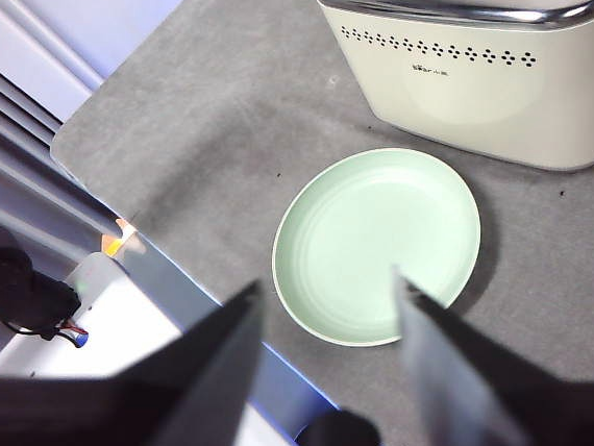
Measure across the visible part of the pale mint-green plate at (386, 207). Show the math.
Actual span ≈ 19.7 cm
Edges: (283, 305), (465, 185)
Apparent span = √((465 − 283)² + (305 − 185)²) = 218 px
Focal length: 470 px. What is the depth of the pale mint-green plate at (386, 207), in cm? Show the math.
Distance from the camera = focal length × actual span / apparent span = 470 × 19.7 / 218 = 42.5 cm
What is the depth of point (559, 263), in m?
0.373
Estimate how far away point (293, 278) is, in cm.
46.4
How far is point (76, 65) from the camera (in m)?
1.466
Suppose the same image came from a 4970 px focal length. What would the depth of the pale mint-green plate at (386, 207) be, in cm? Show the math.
Distance from the camera = focal length × actual span / apparent span = 4970 × 19.7 / 218 = 449.1 cm
